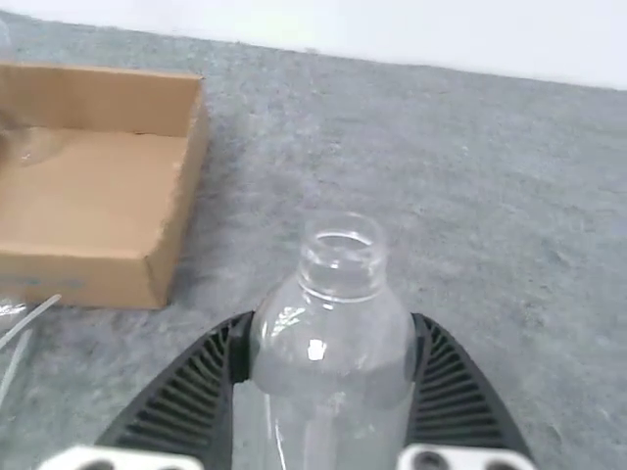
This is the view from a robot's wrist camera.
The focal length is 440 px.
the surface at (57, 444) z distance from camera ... 206 mm.
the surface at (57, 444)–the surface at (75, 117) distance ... 230 mm.
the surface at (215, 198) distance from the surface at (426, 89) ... 214 mm.
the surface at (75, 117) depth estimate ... 328 mm.
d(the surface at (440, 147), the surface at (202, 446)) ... 308 mm.
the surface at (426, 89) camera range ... 390 mm.
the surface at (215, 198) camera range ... 300 mm.
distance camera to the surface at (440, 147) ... 346 mm.
